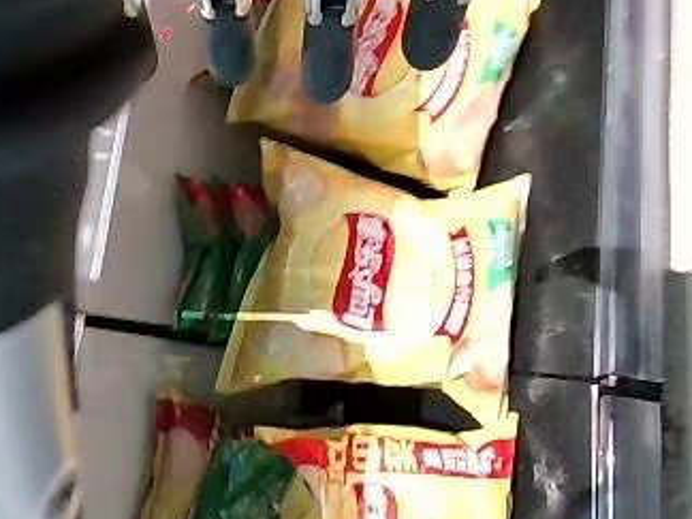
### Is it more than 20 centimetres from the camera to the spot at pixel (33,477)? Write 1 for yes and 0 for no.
0

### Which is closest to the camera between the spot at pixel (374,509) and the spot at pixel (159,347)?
spot at pixel (374,509)

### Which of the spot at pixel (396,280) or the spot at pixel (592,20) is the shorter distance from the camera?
spot at pixel (396,280)

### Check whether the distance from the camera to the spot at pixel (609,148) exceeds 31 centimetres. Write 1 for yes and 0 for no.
1

